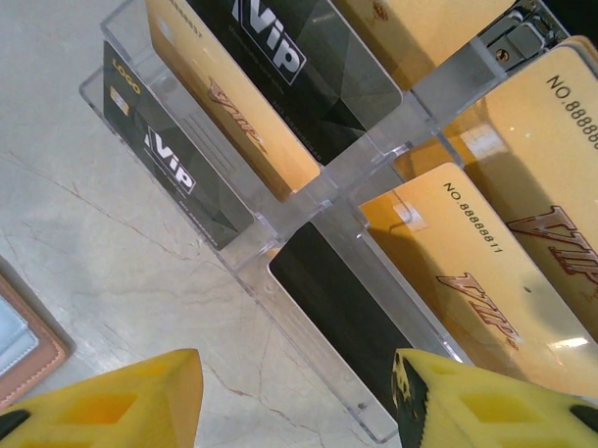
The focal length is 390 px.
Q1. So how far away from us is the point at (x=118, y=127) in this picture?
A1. I'd say 17.6 centimeters.

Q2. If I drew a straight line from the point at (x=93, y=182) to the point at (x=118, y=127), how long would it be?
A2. Roughly 3.1 centimeters in a straight line.

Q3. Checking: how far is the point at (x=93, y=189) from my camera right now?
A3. It's about 18.5 centimeters away.

